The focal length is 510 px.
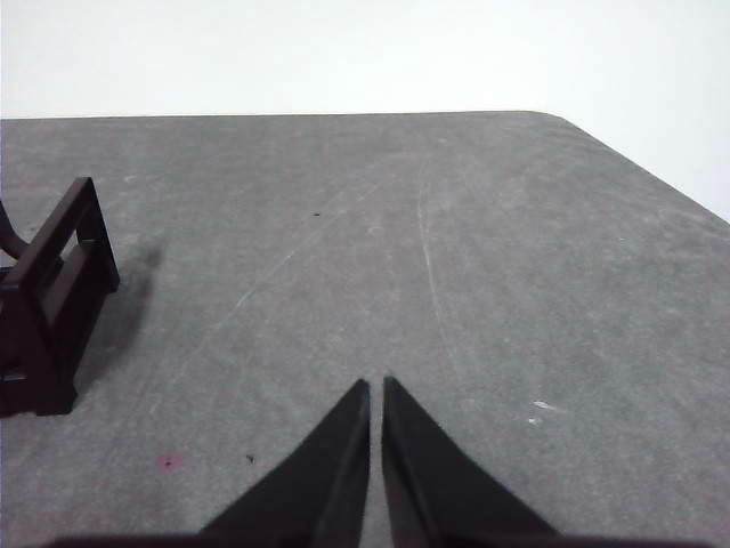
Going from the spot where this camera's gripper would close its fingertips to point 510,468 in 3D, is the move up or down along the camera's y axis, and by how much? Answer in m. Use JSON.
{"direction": "down", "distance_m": 0.064}

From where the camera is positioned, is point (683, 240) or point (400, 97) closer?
point (683, 240)

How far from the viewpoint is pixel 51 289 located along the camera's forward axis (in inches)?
10.49

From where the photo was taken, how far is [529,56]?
2.363 ft

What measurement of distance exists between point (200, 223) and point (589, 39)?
0.579m

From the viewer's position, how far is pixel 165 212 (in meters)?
0.444

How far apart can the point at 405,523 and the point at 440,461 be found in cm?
1.5

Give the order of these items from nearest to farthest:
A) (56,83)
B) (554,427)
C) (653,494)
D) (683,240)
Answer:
1. (653,494)
2. (554,427)
3. (683,240)
4. (56,83)

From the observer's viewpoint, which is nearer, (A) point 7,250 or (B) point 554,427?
(B) point 554,427

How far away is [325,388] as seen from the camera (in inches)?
11.15

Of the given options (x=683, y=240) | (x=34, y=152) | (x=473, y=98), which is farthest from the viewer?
(x=473, y=98)

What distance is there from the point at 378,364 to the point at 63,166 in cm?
41.2

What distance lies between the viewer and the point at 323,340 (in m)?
0.316

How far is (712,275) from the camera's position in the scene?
399 mm

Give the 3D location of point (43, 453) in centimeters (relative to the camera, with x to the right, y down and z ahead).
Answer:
(-15.4, 8.5, 24.1)

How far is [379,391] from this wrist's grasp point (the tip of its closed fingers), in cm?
16.4

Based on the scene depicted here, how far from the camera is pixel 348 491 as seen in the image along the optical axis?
0.281 ft

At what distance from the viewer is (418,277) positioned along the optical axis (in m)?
0.377

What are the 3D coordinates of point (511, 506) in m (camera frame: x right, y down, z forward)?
(0.019, 0.032, 0.071)

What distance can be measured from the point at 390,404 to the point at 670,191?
53.5cm

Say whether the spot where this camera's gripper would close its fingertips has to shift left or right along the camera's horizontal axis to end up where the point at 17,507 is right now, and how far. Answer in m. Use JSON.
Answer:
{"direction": "left", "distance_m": 0.153}

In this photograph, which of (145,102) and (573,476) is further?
(145,102)

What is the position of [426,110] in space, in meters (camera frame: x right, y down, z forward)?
(0.074, -0.231, 0.733)

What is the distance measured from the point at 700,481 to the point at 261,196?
1.275 feet

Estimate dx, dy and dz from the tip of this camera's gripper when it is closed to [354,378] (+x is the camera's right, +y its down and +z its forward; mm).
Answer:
(-12, 31, 168)

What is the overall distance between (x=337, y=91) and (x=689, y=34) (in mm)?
469

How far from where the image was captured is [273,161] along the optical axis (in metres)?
0.553
